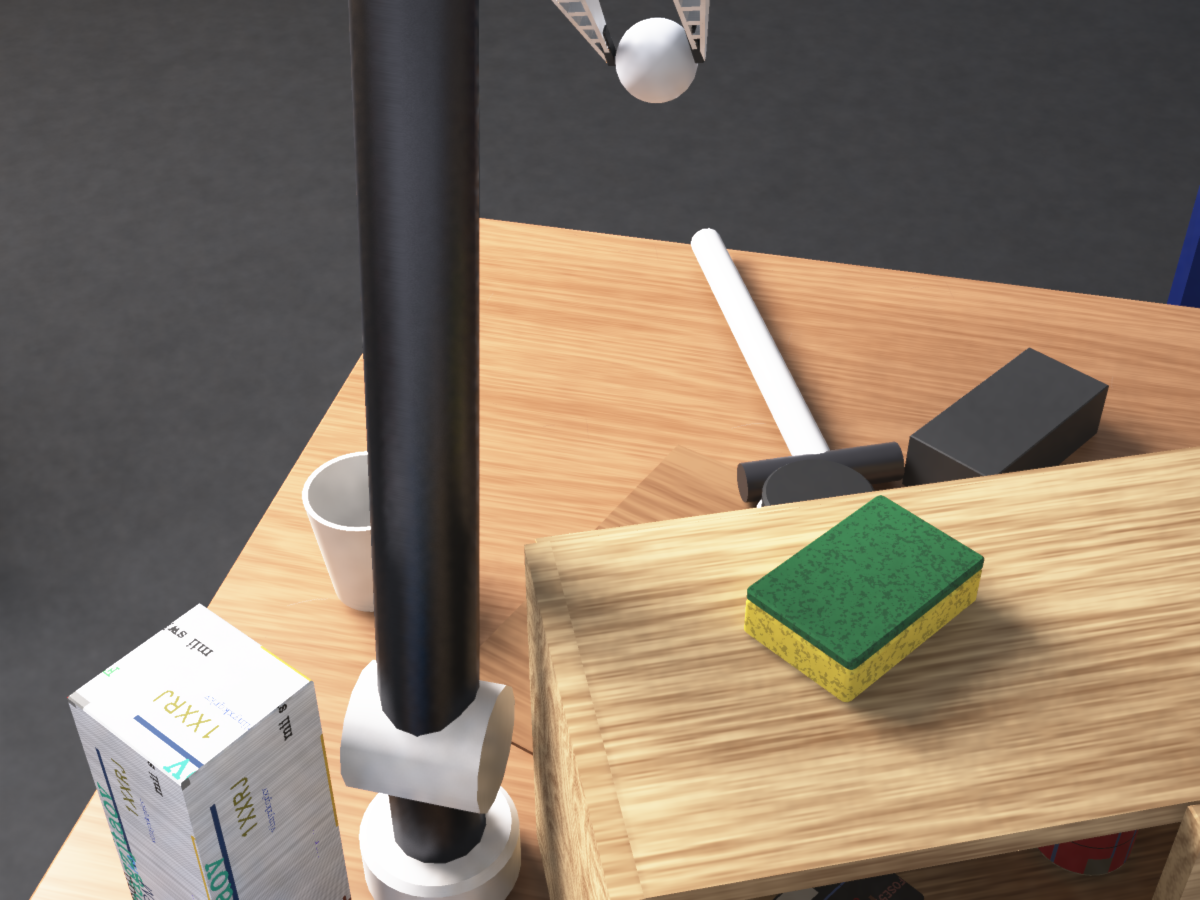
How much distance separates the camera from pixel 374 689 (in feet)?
2.44

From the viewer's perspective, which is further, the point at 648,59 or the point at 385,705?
the point at 648,59

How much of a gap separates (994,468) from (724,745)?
1.513 ft

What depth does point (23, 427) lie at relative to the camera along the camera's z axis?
2280mm

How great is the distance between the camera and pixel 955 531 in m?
0.71

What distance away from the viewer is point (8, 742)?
1.82 metres

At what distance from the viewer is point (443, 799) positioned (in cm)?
73.9

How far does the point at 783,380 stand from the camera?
1.11 m

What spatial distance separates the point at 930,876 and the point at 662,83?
54.5cm

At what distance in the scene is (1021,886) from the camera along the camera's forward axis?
79.9cm

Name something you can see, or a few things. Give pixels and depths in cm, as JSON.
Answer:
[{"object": "box", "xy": [1009, 423], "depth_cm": 104.9}, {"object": "sponge", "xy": [862, 596], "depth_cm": 64.2}]

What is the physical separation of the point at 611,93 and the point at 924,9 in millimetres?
801

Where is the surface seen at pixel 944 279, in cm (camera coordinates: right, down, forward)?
(28.1, -13.9, 126.6)

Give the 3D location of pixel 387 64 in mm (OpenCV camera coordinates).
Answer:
(-78, -142, 571)

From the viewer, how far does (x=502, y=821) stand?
2.647 feet

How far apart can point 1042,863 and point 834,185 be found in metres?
2.14

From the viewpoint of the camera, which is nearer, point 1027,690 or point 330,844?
point 1027,690

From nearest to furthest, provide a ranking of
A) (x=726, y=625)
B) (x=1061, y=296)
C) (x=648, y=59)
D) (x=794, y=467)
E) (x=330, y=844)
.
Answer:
(x=726, y=625) → (x=330, y=844) → (x=794, y=467) → (x=648, y=59) → (x=1061, y=296)
